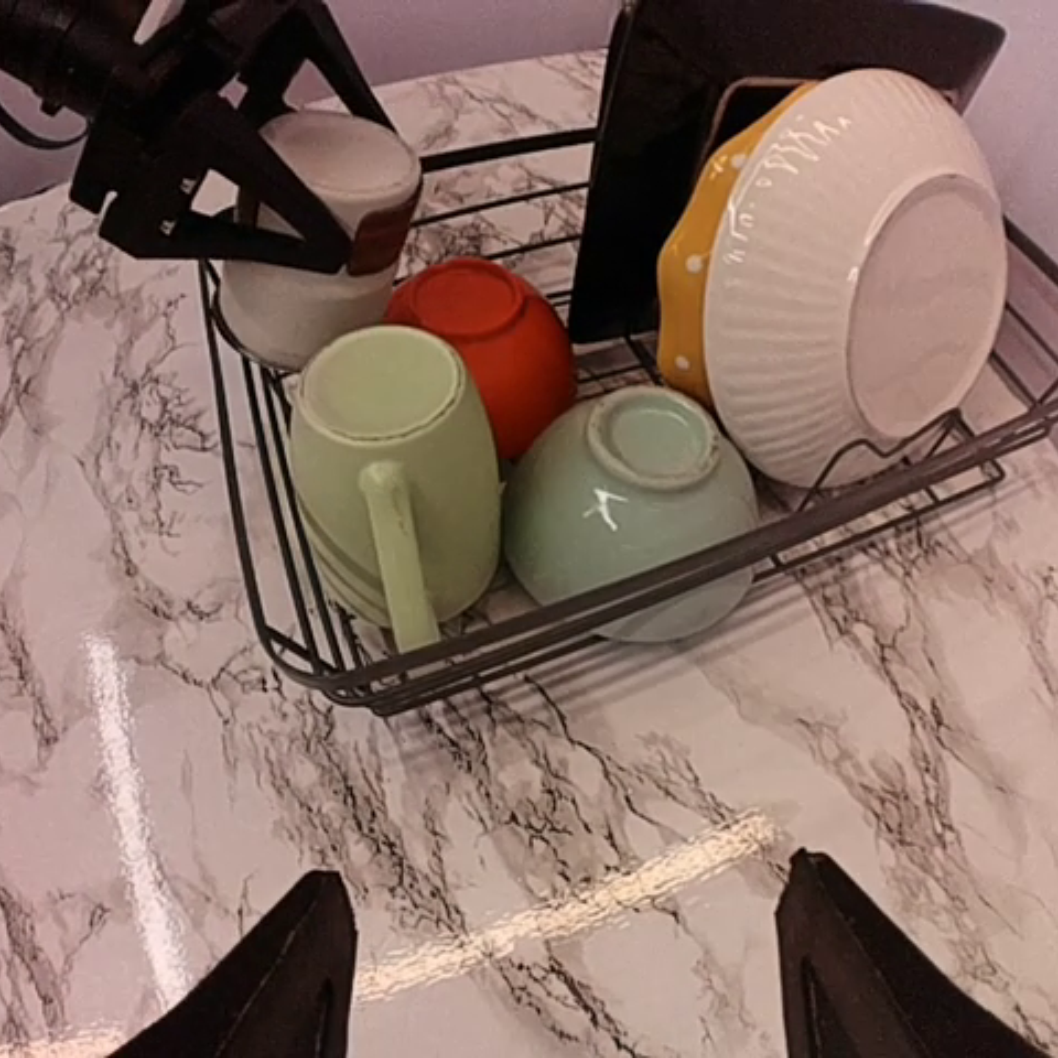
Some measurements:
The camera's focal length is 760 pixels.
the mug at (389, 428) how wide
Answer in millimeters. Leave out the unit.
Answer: 71
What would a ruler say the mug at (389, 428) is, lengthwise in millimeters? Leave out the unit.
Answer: 111
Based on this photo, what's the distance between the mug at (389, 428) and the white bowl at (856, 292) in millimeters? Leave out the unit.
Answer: 178
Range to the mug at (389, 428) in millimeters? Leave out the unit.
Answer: 234
